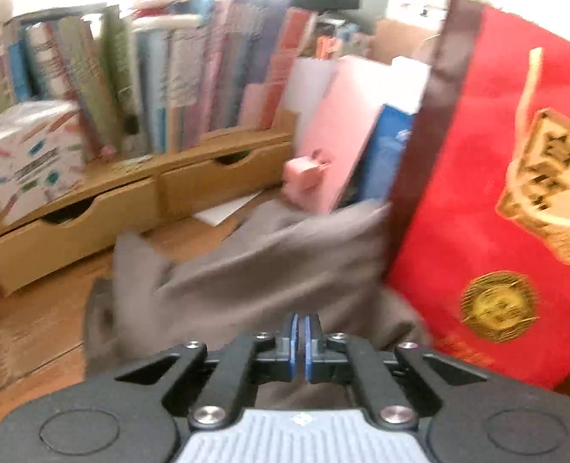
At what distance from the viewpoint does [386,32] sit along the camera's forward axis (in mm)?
464

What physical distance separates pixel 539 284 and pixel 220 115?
449mm

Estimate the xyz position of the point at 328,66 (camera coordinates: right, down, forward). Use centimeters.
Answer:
(6.3, -25.1, 43.6)

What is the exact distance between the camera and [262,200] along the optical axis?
1.669ft

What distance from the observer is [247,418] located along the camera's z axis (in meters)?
0.061

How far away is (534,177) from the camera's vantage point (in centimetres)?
16.8

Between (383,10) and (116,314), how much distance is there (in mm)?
628

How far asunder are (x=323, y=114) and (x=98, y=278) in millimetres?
379

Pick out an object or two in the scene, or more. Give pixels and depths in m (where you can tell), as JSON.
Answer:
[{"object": "wooden desk", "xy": [18, 353]}, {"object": "gift bag", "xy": [517, 208], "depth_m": 0.184}, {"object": "garment", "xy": [270, 267]}]

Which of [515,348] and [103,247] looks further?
[103,247]

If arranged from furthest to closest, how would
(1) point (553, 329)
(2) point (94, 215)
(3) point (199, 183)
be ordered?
(3) point (199, 183)
(2) point (94, 215)
(1) point (553, 329)

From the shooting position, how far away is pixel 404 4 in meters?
0.447

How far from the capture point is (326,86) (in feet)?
1.464

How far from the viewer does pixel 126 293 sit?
0.284 metres

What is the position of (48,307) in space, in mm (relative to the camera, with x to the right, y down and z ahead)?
(-276, 82, 286)

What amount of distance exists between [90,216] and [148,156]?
4.53 inches

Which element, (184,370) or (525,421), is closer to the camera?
(525,421)

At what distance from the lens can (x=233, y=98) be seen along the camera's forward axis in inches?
17.85
